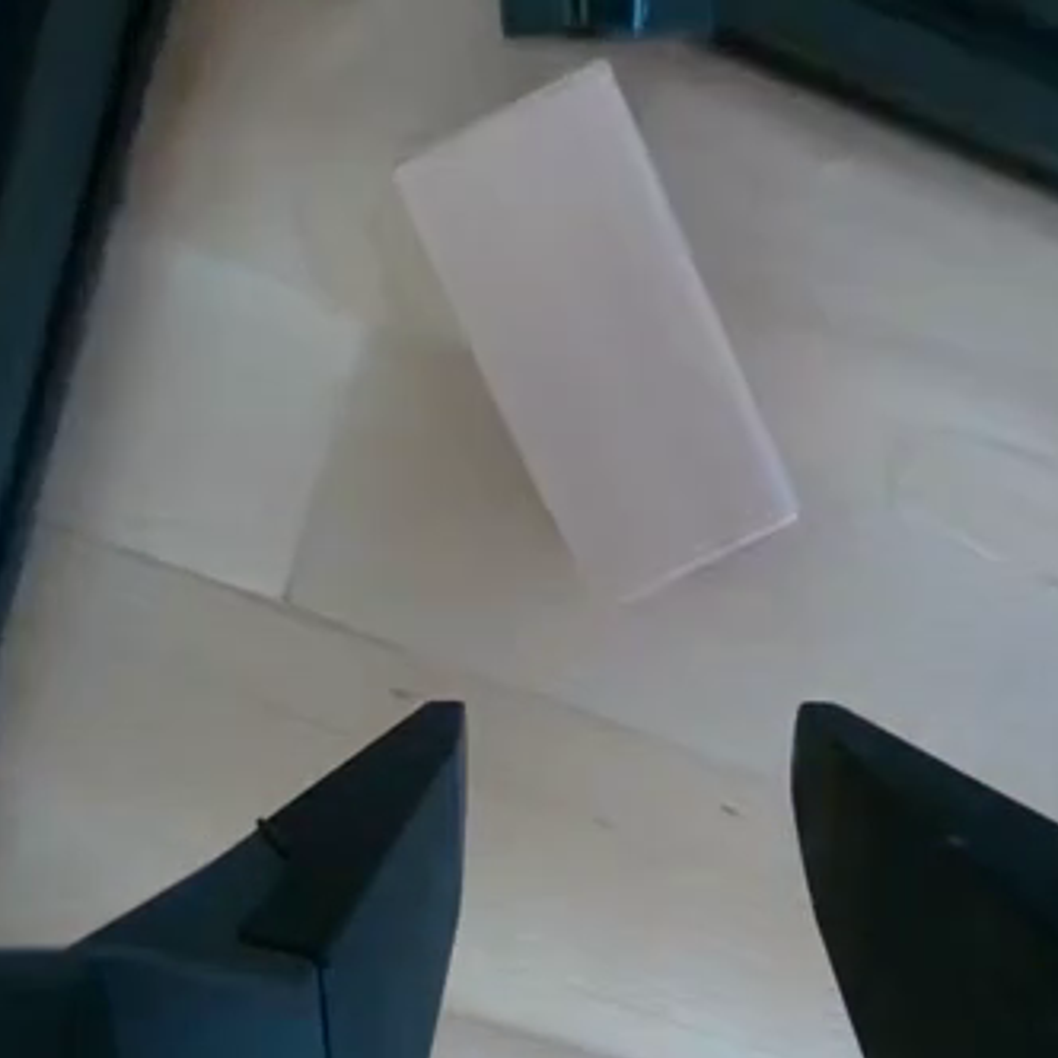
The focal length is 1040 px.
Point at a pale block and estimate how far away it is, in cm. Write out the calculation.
Position in the image: (533, 195)
Opposite edges: (498, 114), (703, 567)
Size in pixels = sqrt((703 - 498)^2 + (567 - 114)^2) = 497 px
True size ≈ 6.3 cm
Depth = focal length * true size / size in pixels = 1040 * 6.3 / 497 = 13.2 cm
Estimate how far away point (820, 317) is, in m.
0.160
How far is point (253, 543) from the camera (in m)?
0.166
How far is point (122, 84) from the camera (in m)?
0.142
